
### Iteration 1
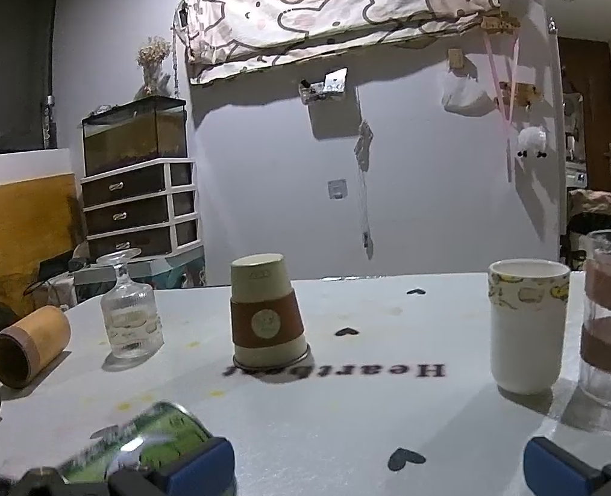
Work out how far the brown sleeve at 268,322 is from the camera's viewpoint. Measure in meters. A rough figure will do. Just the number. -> 0.4
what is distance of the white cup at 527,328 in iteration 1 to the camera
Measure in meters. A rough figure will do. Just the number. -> 0.3
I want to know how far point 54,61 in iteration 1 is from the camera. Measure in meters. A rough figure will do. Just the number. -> 1.5

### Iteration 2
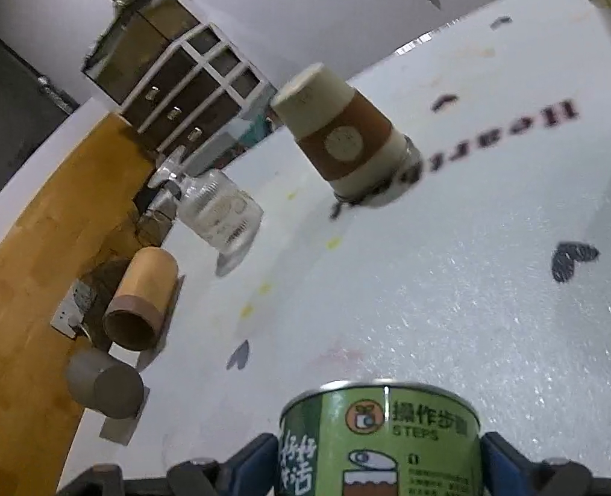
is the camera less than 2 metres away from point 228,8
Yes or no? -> Yes
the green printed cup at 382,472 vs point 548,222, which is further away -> point 548,222
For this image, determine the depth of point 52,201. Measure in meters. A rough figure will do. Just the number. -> 1.2
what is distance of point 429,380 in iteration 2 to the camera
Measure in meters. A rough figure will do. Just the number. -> 0.2
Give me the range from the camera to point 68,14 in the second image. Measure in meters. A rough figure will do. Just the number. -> 1.2
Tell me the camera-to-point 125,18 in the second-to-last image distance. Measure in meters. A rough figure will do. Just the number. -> 1.4
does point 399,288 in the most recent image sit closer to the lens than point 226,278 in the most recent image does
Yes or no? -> Yes
